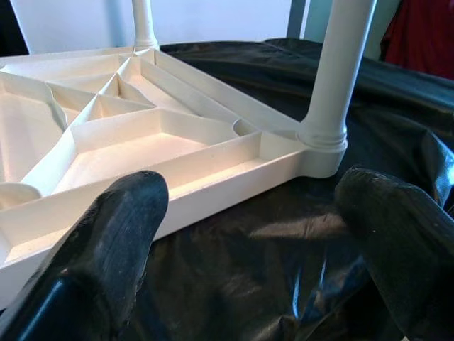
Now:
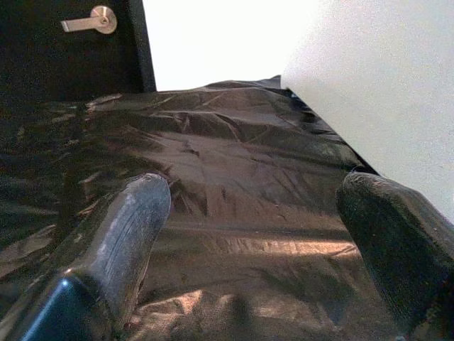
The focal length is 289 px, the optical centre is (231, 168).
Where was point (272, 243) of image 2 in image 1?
hidden
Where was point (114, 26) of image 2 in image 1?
out of view
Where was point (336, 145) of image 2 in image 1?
hidden
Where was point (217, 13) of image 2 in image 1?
out of view
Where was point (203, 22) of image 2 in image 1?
out of view
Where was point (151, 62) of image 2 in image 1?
[21, 33]
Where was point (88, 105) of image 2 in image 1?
out of view
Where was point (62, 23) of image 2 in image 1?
out of view
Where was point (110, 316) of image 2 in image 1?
on the gripper
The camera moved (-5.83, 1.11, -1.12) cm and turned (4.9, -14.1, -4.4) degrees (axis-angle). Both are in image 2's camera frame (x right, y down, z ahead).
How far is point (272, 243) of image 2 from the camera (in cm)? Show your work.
Match in image 1: hidden, so can't triangulate
Depth ≈ 24.6 cm
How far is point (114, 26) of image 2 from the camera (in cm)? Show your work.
Match in image 1: out of view, so can't triangulate
Depth ≈ 69.9 cm
